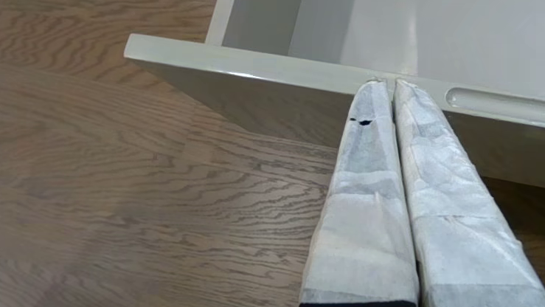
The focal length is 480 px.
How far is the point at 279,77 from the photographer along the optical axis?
1.016 ft

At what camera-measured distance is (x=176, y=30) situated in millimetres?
1058

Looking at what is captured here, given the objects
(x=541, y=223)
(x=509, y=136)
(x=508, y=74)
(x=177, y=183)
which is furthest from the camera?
(x=177, y=183)

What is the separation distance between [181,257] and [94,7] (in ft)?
1.998

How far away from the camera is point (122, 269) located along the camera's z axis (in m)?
0.992

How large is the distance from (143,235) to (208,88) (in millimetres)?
669

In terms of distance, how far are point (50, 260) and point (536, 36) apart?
979 mm

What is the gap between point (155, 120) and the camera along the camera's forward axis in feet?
3.399

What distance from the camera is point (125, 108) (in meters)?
1.064

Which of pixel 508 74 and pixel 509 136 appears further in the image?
pixel 508 74

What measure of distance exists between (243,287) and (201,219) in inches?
5.99

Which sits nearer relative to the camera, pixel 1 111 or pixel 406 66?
pixel 406 66

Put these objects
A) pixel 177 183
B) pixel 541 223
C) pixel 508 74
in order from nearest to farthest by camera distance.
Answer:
pixel 508 74
pixel 541 223
pixel 177 183

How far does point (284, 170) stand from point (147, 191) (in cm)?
28.1

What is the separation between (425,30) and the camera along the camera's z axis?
0.496m

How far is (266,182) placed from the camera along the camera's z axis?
93.7 centimetres

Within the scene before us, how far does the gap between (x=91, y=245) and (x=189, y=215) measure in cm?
21.1

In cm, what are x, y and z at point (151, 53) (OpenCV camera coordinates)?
(-8.2, -7.0, 34.6)

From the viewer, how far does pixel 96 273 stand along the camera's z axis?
100.6 cm

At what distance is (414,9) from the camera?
50.4 cm

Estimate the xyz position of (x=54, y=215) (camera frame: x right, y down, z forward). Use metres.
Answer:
(-0.437, 0.124, 1.068)

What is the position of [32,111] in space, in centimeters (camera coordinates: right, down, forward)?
(-51.8, -9.7, 113.9)
